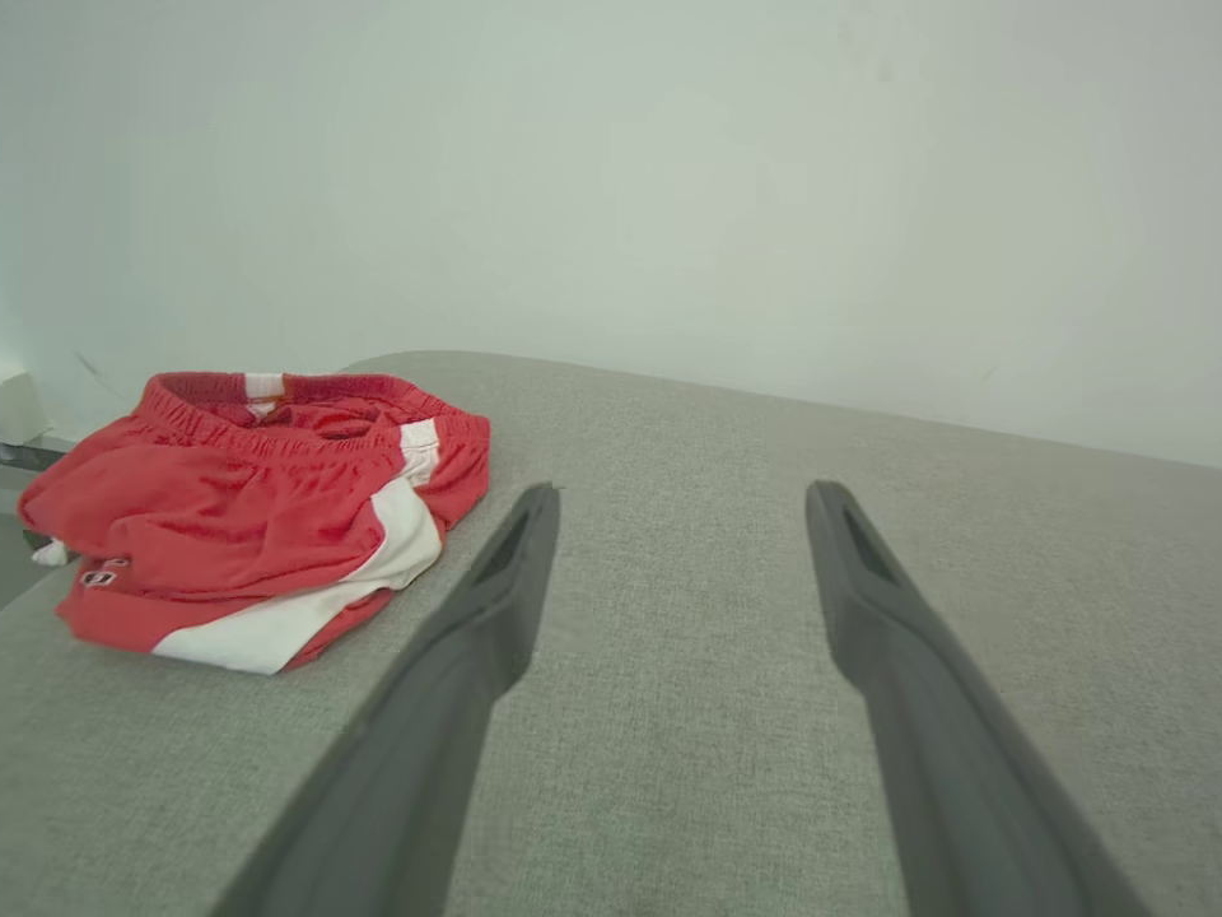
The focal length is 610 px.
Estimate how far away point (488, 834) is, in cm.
19.5
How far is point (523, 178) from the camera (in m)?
0.573
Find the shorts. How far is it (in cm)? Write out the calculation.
Pixel: (255, 521)
Endpoints: (20, 520), (454, 526)
Size in pixels = √((454 - 20)² + (526 - 520)²) = 434 px
True size ≈ 18.5 cm
Distance from the camera = focal length · true size / size in pixels = 610 · 18.5 / 434 = 26.0 cm
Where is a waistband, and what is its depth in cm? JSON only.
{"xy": [280, 387], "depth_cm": 35.7}
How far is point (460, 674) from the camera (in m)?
0.070
